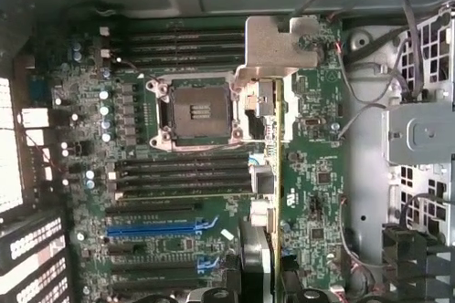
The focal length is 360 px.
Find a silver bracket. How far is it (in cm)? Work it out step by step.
Pixel: (424, 132)
Opposite edges: (436, 103), (437, 163)
Span in pixels = sqrt((437 - 436)**2 + (163 - 103)**2) = 60 px
Real span ~ 4.7 cm
Depth = focal length * real span / span in pixels = 360 * 4.7 / 60 = 28.2 cm
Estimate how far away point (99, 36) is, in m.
0.345
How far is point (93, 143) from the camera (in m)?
0.357
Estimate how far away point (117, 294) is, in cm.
37.0
